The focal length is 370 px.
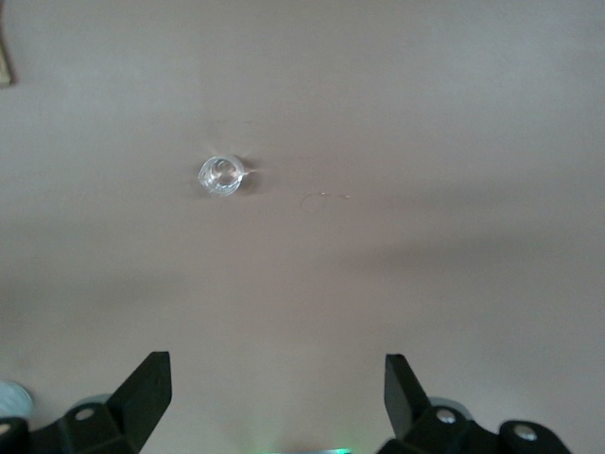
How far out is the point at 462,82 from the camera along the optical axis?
1.592ft

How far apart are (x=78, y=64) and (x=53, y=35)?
0.04 m

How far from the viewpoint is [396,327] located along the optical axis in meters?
0.59

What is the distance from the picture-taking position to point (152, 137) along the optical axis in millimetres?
491

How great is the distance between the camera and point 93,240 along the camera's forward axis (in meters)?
0.53

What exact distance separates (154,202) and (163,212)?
1.7 cm

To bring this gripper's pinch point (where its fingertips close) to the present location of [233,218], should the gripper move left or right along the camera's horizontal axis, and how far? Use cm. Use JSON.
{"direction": "left", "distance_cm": 9.2}

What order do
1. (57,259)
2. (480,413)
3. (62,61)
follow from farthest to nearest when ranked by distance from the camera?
(480,413)
(57,259)
(62,61)

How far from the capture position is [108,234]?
52.7 cm

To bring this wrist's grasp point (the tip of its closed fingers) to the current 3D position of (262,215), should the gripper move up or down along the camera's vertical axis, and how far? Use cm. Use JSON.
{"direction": "up", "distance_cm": 7.9}

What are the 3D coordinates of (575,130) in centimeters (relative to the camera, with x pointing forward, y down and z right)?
(50.9, -13.7, 38.0)

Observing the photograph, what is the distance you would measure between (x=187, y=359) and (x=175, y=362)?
2.1 cm

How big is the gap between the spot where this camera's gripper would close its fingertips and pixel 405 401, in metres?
0.06

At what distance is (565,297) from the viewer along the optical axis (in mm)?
583

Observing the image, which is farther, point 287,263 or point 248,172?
point 287,263

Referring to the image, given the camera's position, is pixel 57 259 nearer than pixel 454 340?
Yes

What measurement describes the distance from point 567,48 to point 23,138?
0.73m

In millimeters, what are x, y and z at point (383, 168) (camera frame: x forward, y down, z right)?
(514, -84, 110)

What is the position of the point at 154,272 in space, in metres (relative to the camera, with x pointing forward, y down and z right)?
(0.546, 0.066, -0.225)

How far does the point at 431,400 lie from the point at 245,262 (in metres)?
0.41

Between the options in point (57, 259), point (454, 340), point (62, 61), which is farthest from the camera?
point (454, 340)

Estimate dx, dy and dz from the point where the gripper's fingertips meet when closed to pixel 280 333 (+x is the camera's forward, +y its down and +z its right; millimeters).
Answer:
(418, 107, -28)

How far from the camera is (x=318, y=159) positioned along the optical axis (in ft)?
1.66

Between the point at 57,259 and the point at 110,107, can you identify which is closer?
the point at 110,107

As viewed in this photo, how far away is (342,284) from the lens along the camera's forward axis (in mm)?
562

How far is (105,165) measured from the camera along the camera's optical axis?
499 mm

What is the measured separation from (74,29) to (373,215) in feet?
1.50
